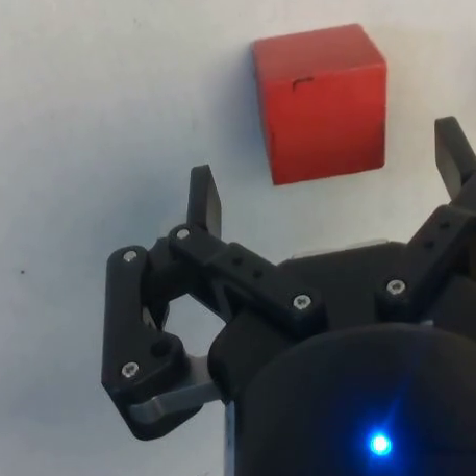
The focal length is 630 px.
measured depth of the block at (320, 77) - 245 millimeters.
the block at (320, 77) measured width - 50 millimeters.
